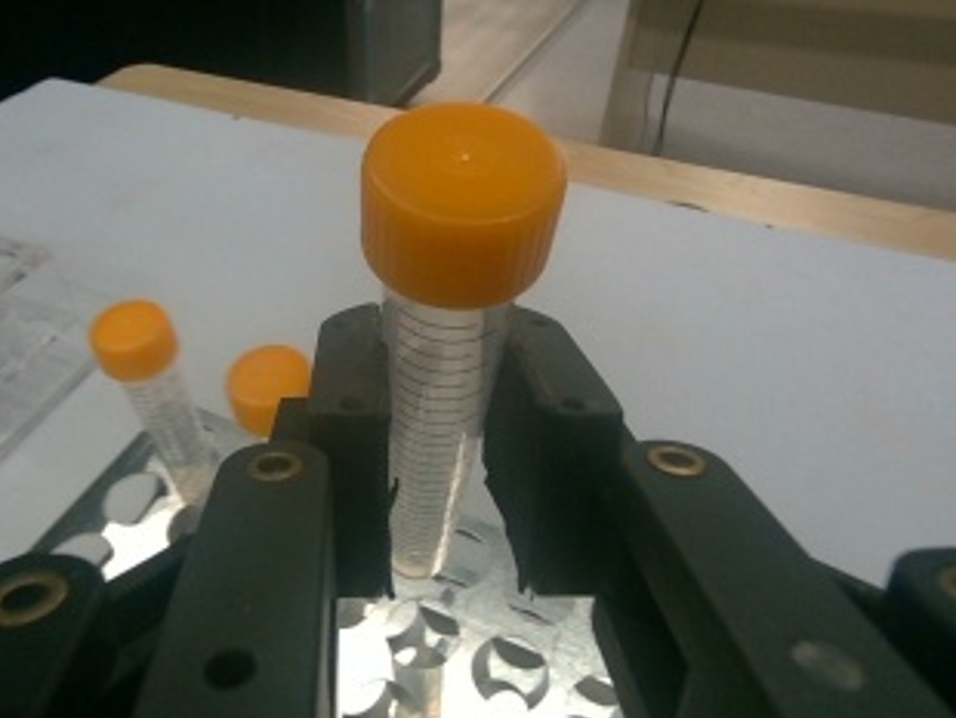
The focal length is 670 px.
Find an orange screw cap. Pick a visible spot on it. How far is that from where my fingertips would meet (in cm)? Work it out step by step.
Where the fingertips would meet: at (440, 408), depth ~ 11.2 cm
Orange screw cap: at (266, 377), depth ~ 15.6 cm
Ahead = object depth - fingertip depth = 15.6 - 11.2 = 4.4 cm
Right of the fingertips ~ -3.7 cm
Down from the fingertips ~ -0.5 cm
Straight-line distance = sqrt(ahead**2 + right**2 + down**2) = sqrt(4.4**2 + (-3.7)**2 + (-0.5)**2) = 5.8 cm
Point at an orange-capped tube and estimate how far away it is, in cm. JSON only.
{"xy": [464, 167], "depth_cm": 5.9}
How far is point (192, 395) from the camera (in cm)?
32.7
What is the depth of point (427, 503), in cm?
10.6
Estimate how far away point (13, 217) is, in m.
0.442
